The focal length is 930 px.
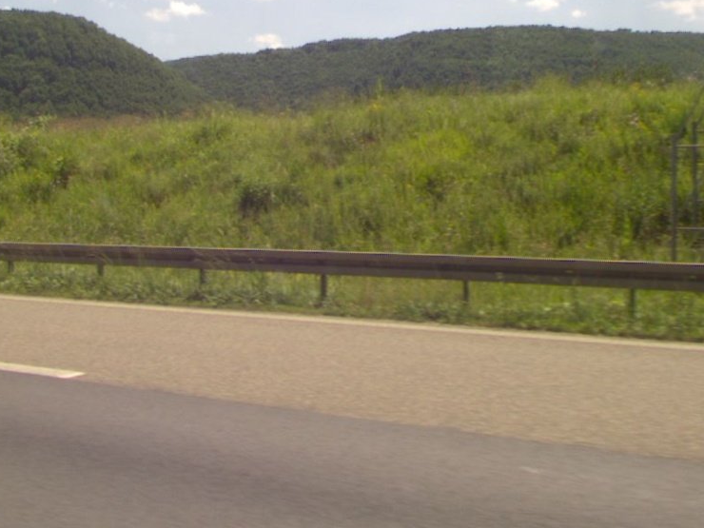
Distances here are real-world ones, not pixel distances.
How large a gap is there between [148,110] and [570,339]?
1339 cm

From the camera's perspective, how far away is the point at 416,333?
10858 mm

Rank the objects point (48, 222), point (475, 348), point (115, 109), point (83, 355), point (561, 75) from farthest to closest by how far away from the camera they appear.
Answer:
1. point (115, 109)
2. point (561, 75)
3. point (48, 222)
4. point (475, 348)
5. point (83, 355)

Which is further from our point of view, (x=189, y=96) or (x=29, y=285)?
(x=189, y=96)

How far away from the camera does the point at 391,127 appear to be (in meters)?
19.4

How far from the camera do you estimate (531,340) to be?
34.2 ft

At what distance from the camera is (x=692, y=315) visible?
11.0 metres

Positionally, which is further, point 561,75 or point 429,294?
point 561,75

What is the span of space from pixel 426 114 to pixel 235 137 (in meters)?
4.44

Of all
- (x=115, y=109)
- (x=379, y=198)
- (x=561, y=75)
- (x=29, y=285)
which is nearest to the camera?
(x=29, y=285)

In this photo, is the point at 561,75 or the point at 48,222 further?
the point at 561,75

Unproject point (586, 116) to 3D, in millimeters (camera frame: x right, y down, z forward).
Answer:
(4290, -2637, 17708)

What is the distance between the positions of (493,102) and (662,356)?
38.2 ft

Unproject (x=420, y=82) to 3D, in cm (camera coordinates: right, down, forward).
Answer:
(150, -387, 2074)

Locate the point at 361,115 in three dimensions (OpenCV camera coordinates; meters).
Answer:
(0.19, -3.08, 20.13)

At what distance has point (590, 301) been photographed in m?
11.7

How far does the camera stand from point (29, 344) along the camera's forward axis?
9.46 metres

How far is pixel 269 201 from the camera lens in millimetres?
18236

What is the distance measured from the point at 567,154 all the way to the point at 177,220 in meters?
7.41

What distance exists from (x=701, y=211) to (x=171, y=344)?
9.04m

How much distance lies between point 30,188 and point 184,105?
13.1 feet

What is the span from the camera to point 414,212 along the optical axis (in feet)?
55.0

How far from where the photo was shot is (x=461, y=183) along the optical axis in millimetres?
16982
